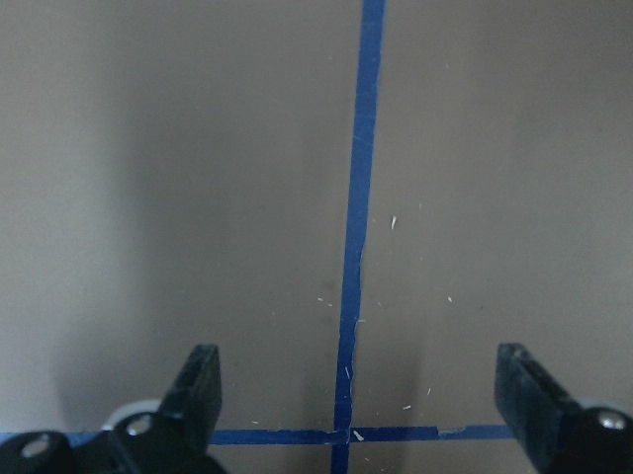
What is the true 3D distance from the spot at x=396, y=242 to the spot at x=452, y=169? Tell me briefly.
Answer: 0.044 m
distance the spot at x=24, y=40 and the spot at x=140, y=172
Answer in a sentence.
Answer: It's about 0.070 m.
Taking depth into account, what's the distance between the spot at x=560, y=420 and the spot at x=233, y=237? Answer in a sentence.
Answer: It comes to 0.159 m.
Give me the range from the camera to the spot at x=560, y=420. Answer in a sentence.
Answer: The depth is 0.104 m.
